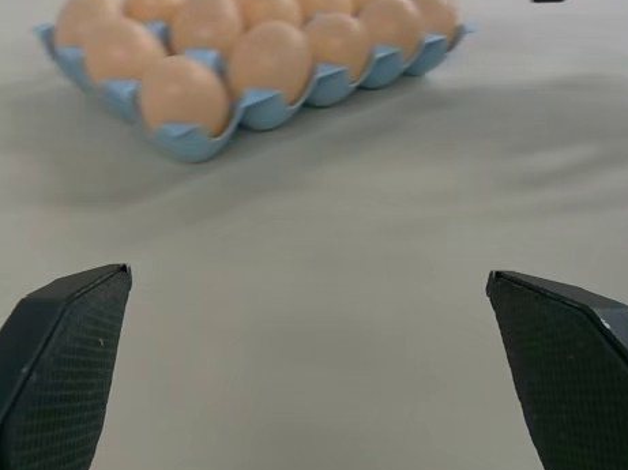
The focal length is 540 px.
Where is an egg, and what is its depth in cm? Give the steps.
Pixel: (180, 91)
Edge pixels: (139, 88), (228, 100)
Size in pixels = sqrt((228 - 139)**2 + (100 - 88)**2) = 90 px
True size ~ 4.0 cm
Distance = focal length * true size / size in pixels = 540 * 4.0 / 90 = 24.0 cm
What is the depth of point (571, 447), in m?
0.075
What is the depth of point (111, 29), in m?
0.250
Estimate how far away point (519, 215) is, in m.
0.243
